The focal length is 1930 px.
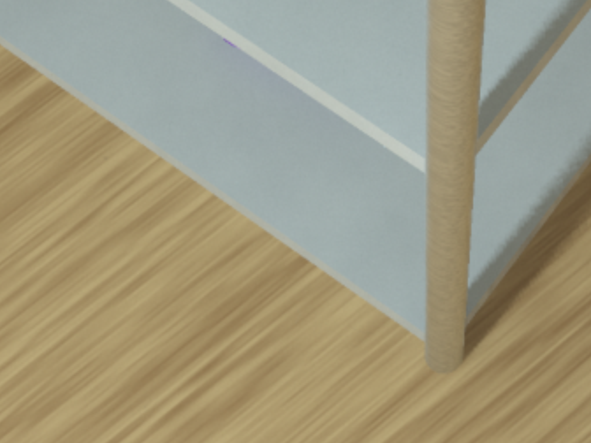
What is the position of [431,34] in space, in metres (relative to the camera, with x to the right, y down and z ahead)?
(0.029, -0.040, 0.409)

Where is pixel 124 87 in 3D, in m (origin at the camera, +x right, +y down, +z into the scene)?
(-0.060, -0.047, 0.673)

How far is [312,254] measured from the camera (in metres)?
0.647

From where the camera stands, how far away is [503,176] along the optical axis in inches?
25.68

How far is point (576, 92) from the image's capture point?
0.662m

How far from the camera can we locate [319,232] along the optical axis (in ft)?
2.130

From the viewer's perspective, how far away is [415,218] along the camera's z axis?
64.9 centimetres

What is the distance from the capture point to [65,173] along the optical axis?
2.209ft

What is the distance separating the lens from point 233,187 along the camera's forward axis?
65.7cm

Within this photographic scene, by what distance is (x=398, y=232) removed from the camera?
0.647 meters

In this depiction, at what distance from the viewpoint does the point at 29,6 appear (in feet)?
2.252

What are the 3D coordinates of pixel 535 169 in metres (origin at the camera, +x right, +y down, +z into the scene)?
(0.081, -0.018, 0.652)
